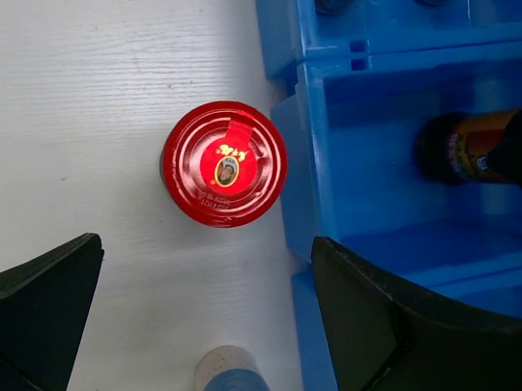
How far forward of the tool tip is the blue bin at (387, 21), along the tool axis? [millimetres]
262 millimetres.
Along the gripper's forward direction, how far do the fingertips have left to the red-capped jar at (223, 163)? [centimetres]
5.7 centimetres.
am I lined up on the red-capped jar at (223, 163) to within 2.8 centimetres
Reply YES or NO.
YES.
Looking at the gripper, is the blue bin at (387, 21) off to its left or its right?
Right.
